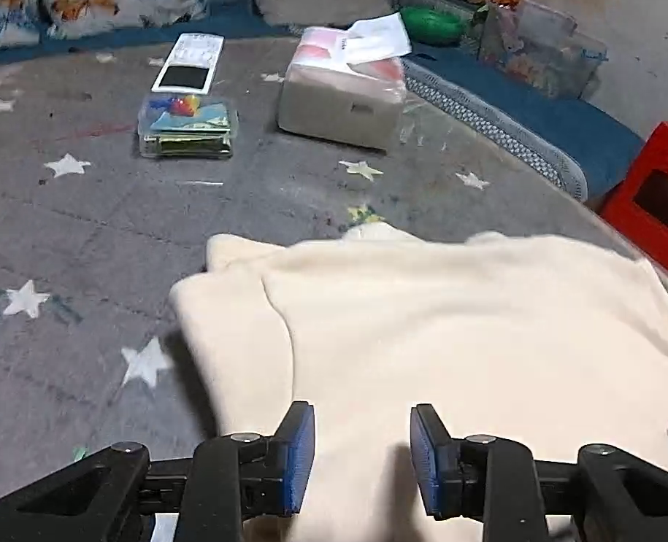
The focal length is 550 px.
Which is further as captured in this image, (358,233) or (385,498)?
(358,233)

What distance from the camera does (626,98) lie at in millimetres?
1765

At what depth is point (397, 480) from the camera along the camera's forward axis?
6.14 inches

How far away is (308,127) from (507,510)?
344 mm

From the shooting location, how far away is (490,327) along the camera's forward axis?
0.763ft

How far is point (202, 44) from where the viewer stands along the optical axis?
0.48 m

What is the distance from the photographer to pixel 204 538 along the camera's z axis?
0.07 m

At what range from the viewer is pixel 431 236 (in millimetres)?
321

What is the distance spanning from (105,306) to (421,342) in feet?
0.45

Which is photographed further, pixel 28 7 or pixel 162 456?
pixel 28 7

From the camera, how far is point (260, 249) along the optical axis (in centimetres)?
24.9

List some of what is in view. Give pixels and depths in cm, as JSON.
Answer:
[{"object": "cream sweater", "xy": [461, 324], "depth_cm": 22.9}, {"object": "tissue box", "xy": [343, 92], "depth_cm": 36.9}, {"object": "grey star bench", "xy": [17, 224], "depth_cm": 25.4}]

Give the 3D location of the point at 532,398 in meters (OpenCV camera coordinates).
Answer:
(0.078, 0.050, 0.201)

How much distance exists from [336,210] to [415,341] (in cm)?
13.2

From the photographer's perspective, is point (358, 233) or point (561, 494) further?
point (358, 233)

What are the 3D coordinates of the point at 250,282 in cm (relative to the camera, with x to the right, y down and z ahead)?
(-3.4, 0.5, 21.7)

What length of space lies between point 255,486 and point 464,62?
2012 mm

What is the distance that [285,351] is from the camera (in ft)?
0.62
